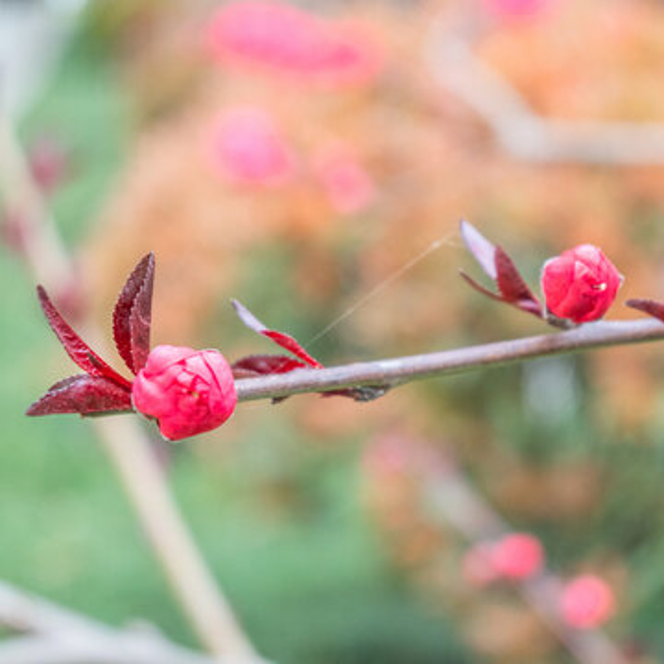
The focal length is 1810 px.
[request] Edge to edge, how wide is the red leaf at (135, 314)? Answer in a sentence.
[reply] I'd put it at 0.005 meters.
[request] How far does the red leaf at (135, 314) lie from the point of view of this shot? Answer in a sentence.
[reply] The red leaf at (135, 314) sits about 0.264 meters away.
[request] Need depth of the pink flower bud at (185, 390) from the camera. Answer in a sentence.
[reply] The depth is 0.256 meters.
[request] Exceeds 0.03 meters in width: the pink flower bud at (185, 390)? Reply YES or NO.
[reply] NO
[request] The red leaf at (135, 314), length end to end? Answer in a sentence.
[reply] It comes to about 0.017 meters.
